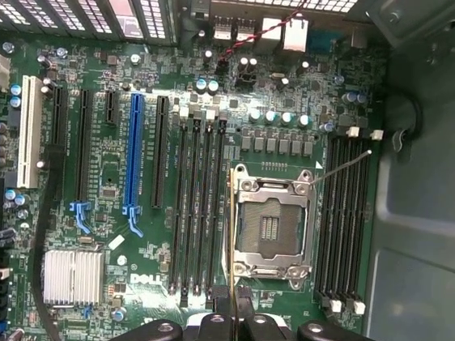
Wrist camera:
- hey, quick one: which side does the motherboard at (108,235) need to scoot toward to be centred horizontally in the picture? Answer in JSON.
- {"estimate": "right"}
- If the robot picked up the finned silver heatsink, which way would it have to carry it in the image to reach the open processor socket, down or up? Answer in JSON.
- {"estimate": "up"}
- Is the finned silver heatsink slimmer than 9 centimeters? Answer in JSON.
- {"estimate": true}
